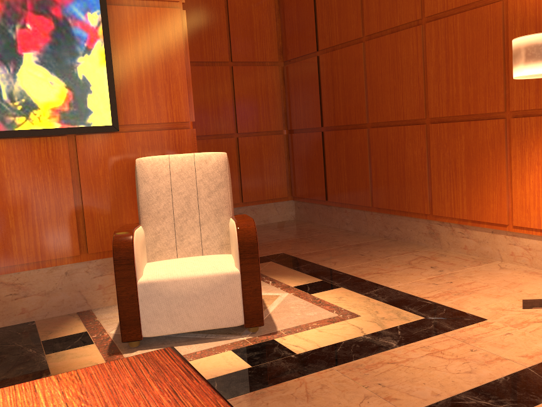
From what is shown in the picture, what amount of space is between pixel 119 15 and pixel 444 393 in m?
2.89

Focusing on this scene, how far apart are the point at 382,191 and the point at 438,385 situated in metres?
3.08

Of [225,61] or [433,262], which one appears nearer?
[433,262]

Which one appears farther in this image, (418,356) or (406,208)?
(406,208)

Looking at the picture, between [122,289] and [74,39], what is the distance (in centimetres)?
159

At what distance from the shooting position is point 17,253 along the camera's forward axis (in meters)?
3.39

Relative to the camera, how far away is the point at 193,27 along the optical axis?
19.7ft

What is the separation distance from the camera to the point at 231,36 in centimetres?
622

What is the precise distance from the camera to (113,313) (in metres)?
3.53

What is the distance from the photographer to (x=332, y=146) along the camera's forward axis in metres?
5.82

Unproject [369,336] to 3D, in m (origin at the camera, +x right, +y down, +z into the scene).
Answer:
(0.50, 0.67, 2.80)

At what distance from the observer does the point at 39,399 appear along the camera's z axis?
45.6 inches

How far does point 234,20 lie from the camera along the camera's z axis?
6220 mm

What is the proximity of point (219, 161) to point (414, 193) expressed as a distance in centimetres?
212

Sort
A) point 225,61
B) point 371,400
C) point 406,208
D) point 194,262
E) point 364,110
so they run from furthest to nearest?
point 225,61
point 364,110
point 406,208
point 194,262
point 371,400

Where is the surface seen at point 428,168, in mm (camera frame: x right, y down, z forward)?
(1315, -295, 4591)

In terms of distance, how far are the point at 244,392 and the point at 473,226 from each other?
2659mm

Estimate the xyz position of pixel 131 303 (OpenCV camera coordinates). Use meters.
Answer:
(-0.71, 0.51, 2.84)

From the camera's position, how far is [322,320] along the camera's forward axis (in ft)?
10.1

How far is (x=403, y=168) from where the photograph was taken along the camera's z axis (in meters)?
4.84

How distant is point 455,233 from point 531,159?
98 cm

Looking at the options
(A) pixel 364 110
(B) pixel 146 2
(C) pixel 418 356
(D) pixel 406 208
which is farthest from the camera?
(A) pixel 364 110

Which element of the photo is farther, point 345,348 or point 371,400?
point 345,348
